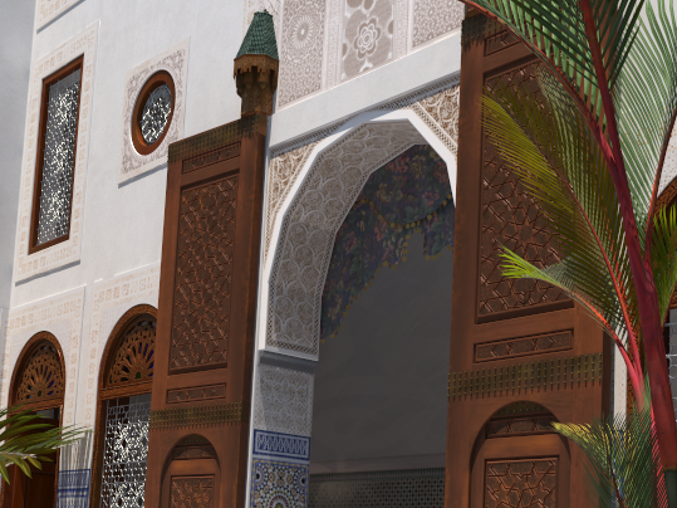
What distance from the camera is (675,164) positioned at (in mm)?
2938

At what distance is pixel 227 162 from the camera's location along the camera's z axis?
451cm

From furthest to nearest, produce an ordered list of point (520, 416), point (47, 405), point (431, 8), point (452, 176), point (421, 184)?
point (47, 405), point (421, 184), point (431, 8), point (452, 176), point (520, 416)

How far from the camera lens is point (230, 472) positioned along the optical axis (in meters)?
4.08

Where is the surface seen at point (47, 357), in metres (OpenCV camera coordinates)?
(-1.46, 0.53, 5.65)

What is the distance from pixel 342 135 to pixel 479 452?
1.42m

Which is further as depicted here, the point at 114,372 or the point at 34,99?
the point at 34,99

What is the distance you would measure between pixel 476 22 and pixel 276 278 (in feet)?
4.16

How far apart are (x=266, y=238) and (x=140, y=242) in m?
0.99

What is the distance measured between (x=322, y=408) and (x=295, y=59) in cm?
358

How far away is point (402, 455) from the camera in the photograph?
268 inches

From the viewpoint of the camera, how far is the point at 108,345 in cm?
515

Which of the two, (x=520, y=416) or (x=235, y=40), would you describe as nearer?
(x=520, y=416)

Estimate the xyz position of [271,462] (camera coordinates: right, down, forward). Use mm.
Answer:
(-257, 789, 4160)

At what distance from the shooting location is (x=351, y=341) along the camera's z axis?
745 centimetres

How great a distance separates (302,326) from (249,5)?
53.9 inches

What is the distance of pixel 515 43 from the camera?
3.43 meters

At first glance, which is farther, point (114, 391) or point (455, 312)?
point (114, 391)

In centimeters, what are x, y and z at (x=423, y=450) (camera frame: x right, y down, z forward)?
(52, 120, 668)

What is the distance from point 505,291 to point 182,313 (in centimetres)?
171

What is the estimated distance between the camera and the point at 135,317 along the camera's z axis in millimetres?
5043

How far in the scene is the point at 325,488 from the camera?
7.32 meters

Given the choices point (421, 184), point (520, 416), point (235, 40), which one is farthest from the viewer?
point (235, 40)
